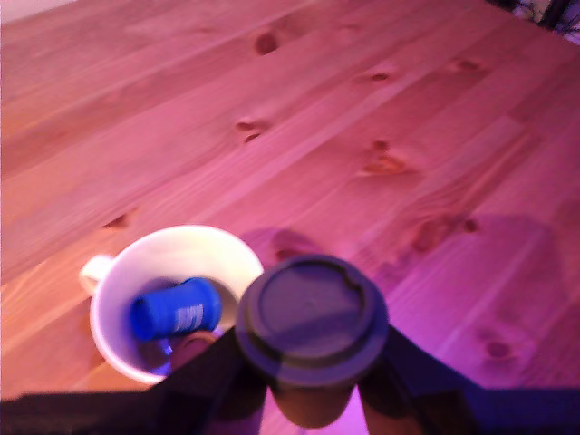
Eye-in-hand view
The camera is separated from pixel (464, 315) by 0.29 m.
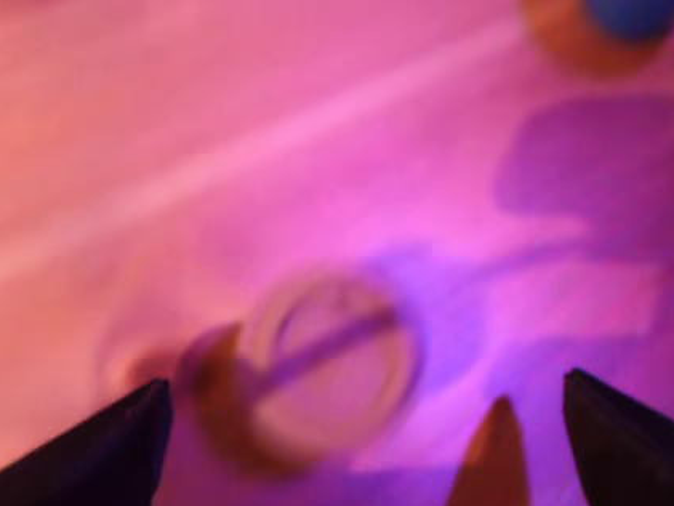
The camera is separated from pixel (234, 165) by 0.15 m.
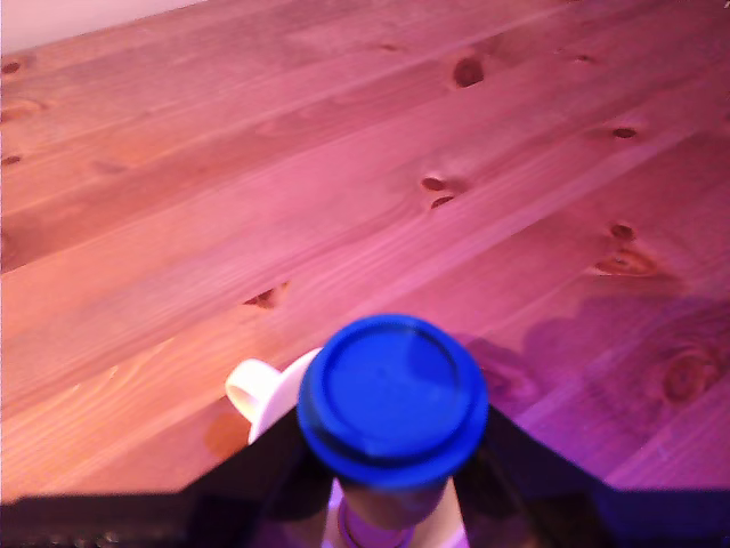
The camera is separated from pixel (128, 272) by 0.31 m.
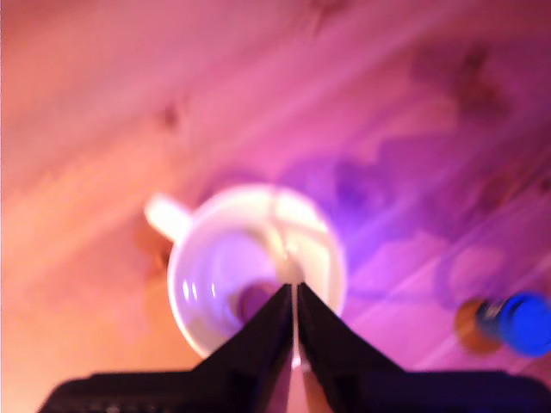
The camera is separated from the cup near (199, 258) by 0.20 m.
